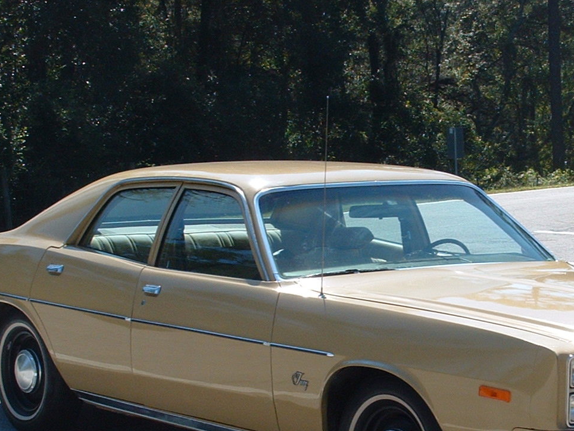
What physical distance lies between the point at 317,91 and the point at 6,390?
33.5 m

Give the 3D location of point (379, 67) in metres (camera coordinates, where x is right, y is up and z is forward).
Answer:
(3.62, 5.77, 46.48)

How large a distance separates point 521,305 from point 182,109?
31321 millimetres

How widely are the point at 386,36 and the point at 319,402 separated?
133 ft

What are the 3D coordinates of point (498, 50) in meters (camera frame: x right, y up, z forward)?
(10.58, 8.24, 59.21)

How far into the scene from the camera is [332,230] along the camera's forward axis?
5.73m

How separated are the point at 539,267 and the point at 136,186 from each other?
2.21m

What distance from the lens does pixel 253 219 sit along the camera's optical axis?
5.69 meters

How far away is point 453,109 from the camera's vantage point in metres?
58.8

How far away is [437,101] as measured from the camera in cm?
5778

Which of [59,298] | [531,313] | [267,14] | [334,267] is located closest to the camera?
[531,313]

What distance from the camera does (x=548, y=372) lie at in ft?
13.8

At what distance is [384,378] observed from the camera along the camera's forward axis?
483 cm

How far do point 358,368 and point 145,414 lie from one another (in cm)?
161

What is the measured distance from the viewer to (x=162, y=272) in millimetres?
5981

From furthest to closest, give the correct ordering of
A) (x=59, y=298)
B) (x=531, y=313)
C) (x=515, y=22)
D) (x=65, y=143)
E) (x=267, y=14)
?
(x=515, y=22) > (x=267, y=14) > (x=65, y=143) > (x=59, y=298) > (x=531, y=313)

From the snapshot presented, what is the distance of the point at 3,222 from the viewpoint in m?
31.1

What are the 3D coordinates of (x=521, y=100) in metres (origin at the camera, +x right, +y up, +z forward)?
(12.54, 6.16, 63.24)

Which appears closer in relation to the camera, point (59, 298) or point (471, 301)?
point (471, 301)

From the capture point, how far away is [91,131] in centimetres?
3270

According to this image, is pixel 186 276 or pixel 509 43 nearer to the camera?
pixel 186 276

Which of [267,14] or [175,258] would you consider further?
[267,14]

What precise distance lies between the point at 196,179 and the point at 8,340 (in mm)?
1710
